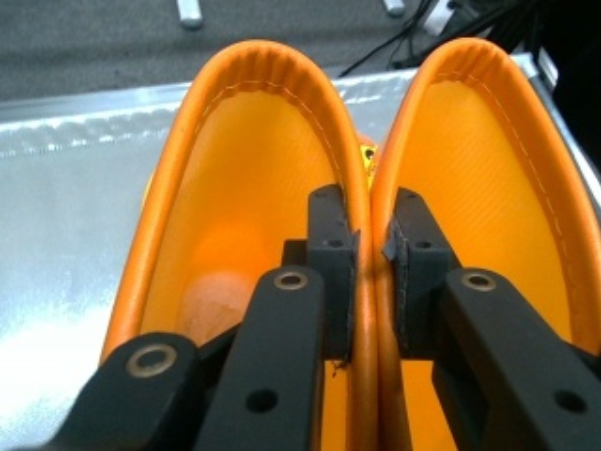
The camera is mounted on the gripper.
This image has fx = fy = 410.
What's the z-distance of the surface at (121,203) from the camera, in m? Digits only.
0.28

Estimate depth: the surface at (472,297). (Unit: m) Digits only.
0.07

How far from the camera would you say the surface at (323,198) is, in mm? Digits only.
113

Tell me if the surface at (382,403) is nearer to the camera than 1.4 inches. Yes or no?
No

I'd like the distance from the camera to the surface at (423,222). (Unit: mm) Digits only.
93

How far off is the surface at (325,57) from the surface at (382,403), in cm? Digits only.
144

